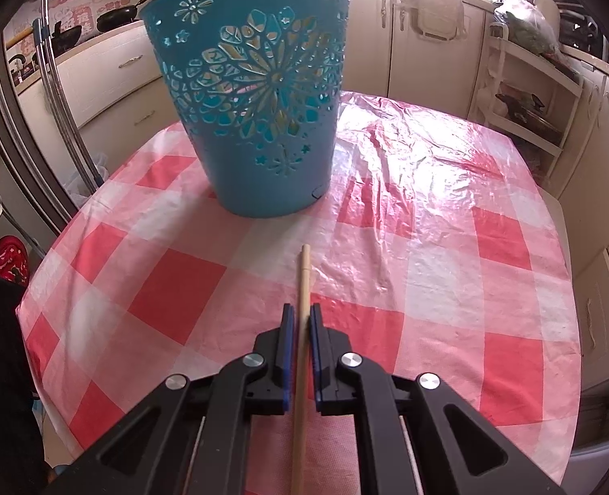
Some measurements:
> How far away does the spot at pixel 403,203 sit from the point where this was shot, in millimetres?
186 mm
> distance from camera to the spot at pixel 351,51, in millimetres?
853 mm
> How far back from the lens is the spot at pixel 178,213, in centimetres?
19.2 cm
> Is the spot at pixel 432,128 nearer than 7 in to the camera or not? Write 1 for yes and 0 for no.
0
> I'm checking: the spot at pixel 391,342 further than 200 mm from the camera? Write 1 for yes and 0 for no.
0
